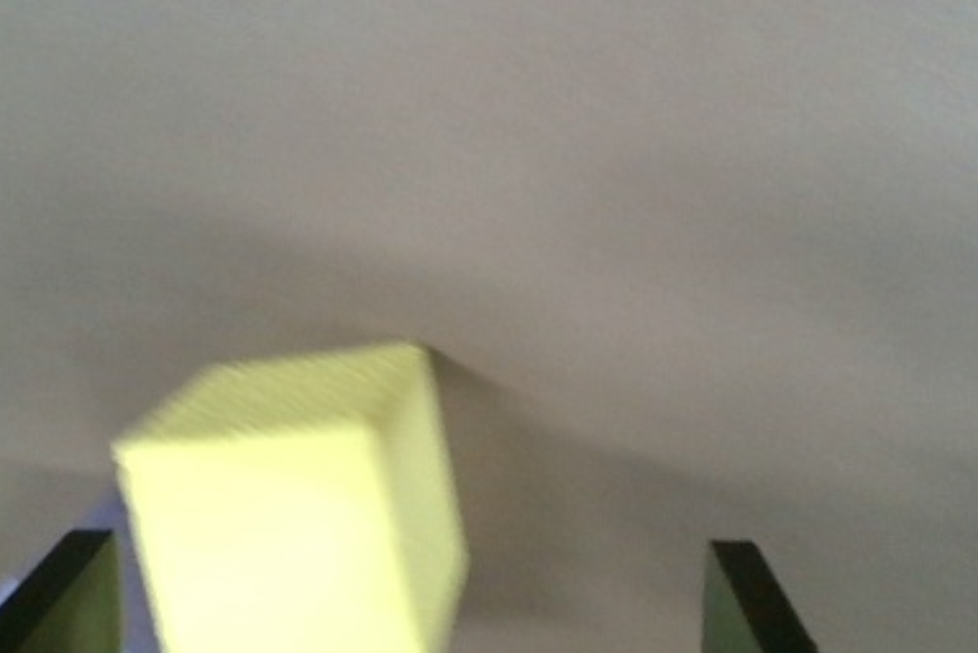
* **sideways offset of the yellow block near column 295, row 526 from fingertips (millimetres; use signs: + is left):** +29
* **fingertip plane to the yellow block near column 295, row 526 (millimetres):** 52
